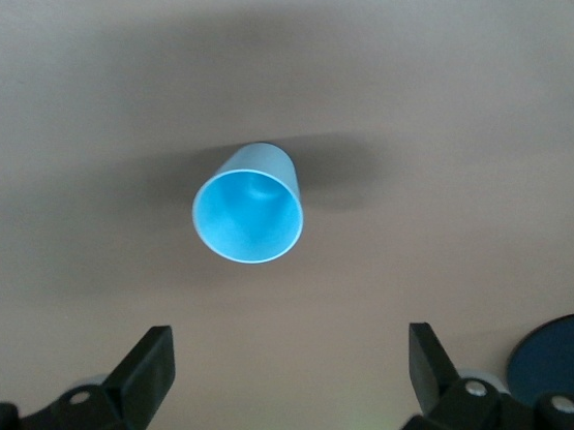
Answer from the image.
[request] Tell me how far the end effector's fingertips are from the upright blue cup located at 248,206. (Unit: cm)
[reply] The upright blue cup located at 248,206 is 19.6 centimetres away.
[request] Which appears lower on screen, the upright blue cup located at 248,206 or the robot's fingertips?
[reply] The robot's fingertips are lower in the picture.
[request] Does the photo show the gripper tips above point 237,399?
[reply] Yes.
